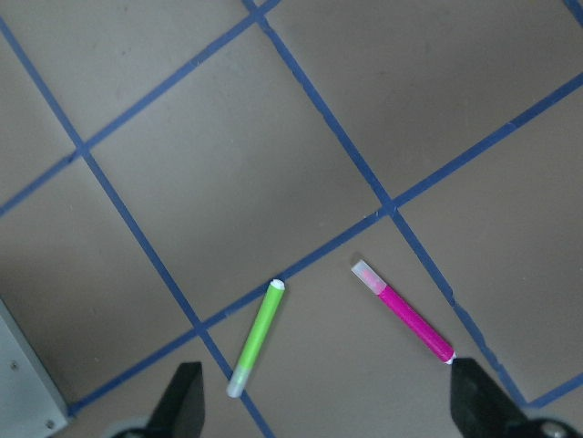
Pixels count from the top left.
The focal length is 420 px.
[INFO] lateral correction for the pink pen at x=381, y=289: Right
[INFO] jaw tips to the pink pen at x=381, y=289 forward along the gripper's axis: 10.0 in
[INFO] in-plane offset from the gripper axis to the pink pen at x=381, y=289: Right: 2.9 in; down: 1.6 in
